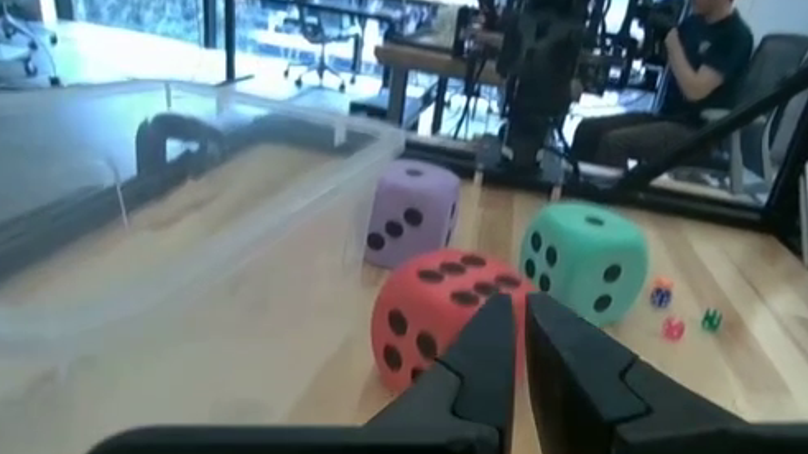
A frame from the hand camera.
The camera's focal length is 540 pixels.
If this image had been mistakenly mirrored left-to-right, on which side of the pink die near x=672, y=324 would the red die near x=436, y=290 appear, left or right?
Right.
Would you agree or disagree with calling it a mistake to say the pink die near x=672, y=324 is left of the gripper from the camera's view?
Agree.
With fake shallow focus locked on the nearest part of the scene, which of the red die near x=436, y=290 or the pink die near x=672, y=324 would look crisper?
The red die.
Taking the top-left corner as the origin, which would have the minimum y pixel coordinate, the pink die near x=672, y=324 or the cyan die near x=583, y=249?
The cyan die.
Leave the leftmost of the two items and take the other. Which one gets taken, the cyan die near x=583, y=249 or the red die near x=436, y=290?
The cyan die.
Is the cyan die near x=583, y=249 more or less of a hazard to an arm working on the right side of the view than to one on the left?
More.
